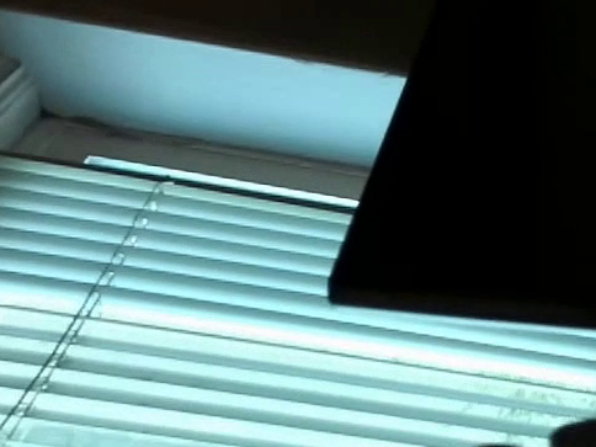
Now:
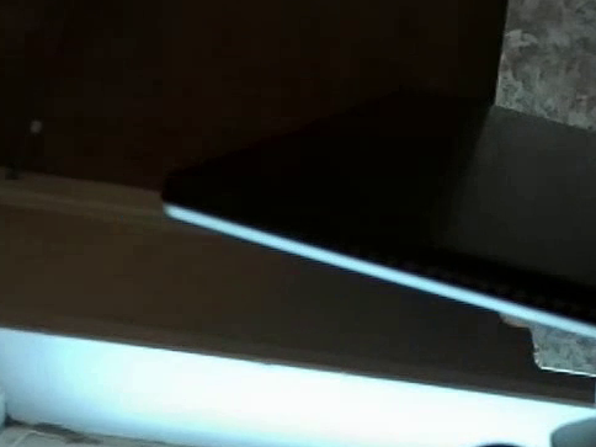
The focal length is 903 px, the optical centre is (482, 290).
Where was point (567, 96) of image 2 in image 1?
out of view
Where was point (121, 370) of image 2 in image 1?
[154, 62]
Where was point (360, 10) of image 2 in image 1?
out of view
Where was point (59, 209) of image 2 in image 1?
out of view
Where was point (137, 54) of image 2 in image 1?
out of view
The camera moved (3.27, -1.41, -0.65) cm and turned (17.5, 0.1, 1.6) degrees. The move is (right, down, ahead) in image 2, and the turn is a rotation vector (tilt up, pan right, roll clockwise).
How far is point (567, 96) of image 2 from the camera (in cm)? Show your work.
Match in image 1: out of view, so can't triangulate
Depth ≈ 57.9 cm
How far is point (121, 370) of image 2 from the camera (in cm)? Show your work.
Match in image 1: (154, 62)
Lens distortion: small
Without the rotation = (154, 62) rotated by (-17.5, -0.1, -1.6) degrees = (159, 351)
Shift in x = 159 - 121 = 38 px
Pixels from centre = 159 - 482 = -323 px
Depth = (focal length × move right - pixels from centre × move ahead) / shift = (903 × 3.27 - (-323) × (-0.65)) / 38 = (2952.81 - 209.95) / 38 = 2742.86 / 38 = 72.2 cm
